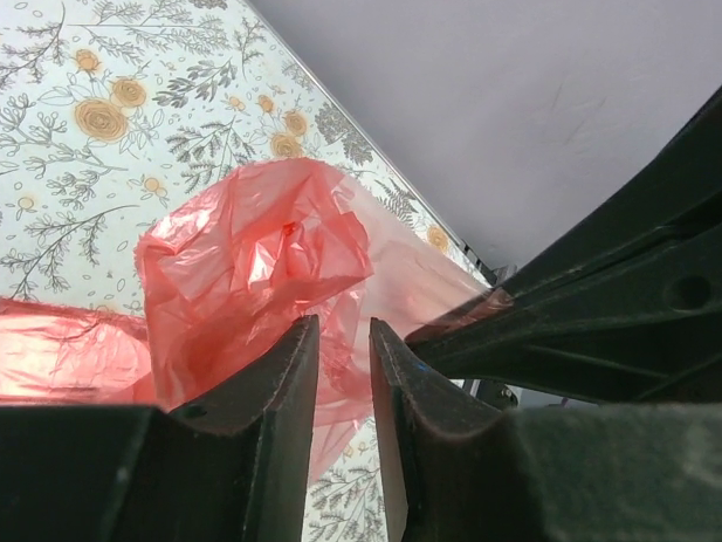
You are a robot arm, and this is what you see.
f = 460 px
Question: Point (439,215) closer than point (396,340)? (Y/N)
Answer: N

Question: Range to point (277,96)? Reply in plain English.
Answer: It's about 509 mm away.

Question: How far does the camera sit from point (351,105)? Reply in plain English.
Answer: It's roughly 605 mm from the lens.

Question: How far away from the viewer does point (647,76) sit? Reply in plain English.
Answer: Roughly 466 mm.

